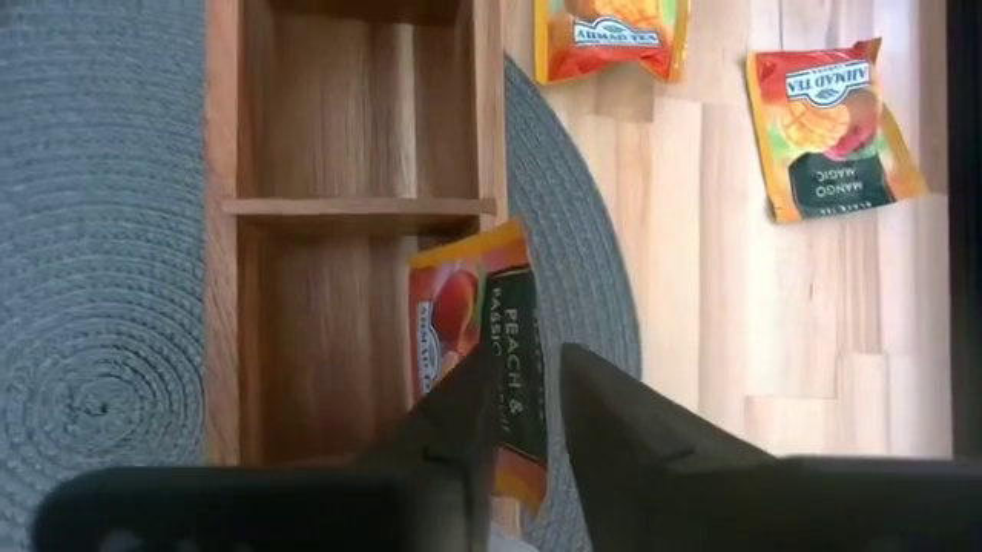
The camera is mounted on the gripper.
**Question:** What horizontal-and-vertical displacement aligns the gripper with the orange tea sachet at (x=477, y=345)? In inches, please. Answer in a sentence.
**Answer:** Go 0.5 inches left and 0.3 inches up.

